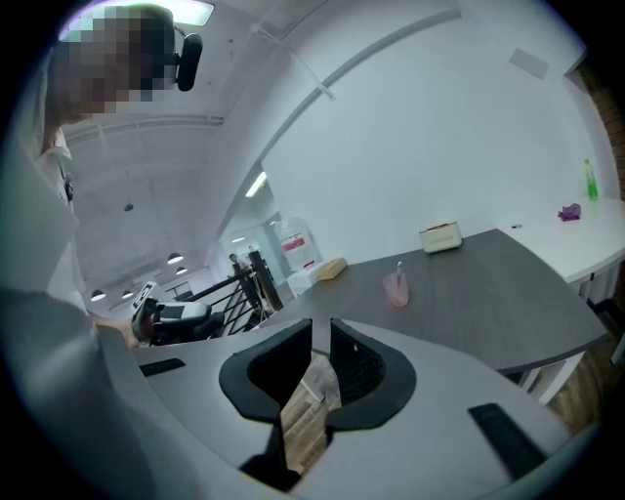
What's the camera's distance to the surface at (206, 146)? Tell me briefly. About 201.0 cm from the camera.
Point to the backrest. I can't see the backrest here.
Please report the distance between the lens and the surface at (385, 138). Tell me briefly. Estimated at 67.4 cm.
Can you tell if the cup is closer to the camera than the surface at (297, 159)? yes
